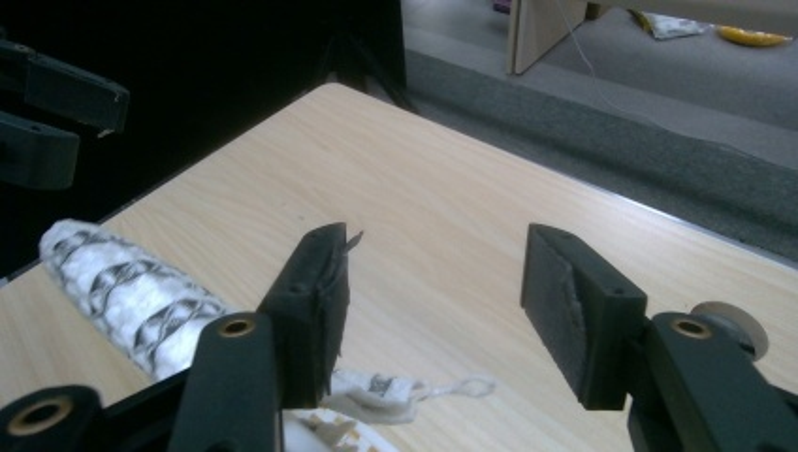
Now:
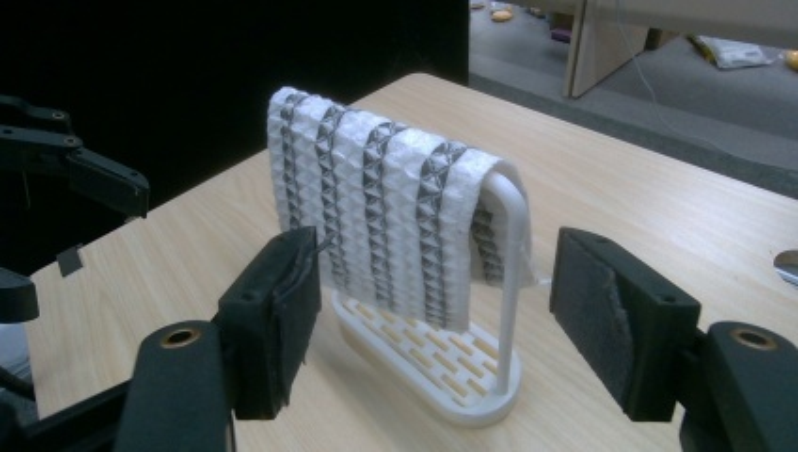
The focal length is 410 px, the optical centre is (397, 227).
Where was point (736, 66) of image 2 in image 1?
[671, 36]
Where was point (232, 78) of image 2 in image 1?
[140, 77]
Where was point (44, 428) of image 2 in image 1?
on the gripper
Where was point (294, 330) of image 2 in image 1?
on the gripper
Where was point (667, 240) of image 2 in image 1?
hidden
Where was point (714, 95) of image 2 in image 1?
[651, 67]
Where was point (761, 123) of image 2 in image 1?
[693, 95]
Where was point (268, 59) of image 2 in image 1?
[180, 53]
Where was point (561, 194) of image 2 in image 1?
[475, 240]
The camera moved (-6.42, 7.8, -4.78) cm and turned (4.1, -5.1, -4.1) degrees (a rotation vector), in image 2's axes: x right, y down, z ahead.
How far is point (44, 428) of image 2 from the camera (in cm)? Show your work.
Match in image 1: it moves with the camera, so can't triangulate
Depth ~ 5.6 cm
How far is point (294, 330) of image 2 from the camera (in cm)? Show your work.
Match in image 1: it moves with the camera, so can't triangulate
Depth ~ 7.6 cm
